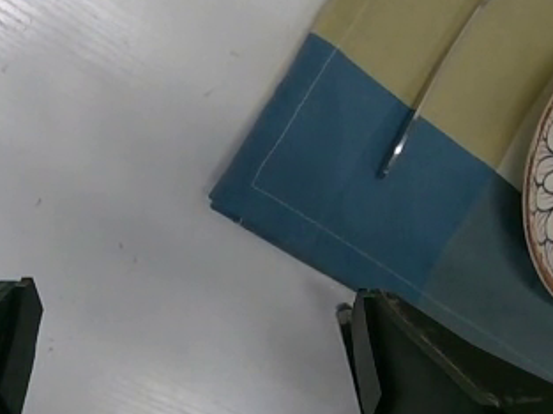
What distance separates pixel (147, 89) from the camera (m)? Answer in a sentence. In camera coordinates, pixel (147, 89) has a depth of 0.375 m.
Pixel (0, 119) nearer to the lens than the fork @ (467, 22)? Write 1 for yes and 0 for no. 1
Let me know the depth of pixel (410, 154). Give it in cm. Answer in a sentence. From the lens, pixel (410, 154) is about 43.2 cm away.
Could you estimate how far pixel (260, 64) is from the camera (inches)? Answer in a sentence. Relative to the camera, pixel (260, 64) sits at a depth of 15.4 in.
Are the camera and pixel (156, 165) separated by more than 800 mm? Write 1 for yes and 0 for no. 0
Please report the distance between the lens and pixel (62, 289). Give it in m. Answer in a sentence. Pixel (62, 289) has a depth from the camera of 0.385 m.
